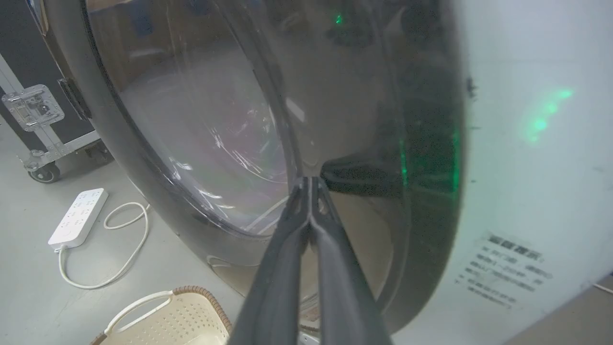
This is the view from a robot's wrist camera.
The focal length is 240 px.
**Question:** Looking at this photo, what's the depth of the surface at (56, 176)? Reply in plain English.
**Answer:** Seen from the camera, the surface at (56, 176) lies at a depth of 94.6 centimetres.

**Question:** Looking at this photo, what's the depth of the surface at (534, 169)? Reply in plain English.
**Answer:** Seen from the camera, the surface at (534, 169) lies at a depth of 8.1 centimetres.

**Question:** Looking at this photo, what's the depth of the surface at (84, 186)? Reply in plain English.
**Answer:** Seen from the camera, the surface at (84, 186) lies at a depth of 91.3 centimetres.

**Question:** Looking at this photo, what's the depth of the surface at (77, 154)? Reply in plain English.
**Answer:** Seen from the camera, the surface at (77, 154) lies at a depth of 110.5 centimetres.

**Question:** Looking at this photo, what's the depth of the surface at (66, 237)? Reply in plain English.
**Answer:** Seen from the camera, the surface at (66, 237) lies at a depth of 68.3 centimetres.

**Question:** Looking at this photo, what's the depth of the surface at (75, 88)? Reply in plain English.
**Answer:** Seen from the camera, the surface at (75, 88) lies at a depth of 30.6 centimetres.

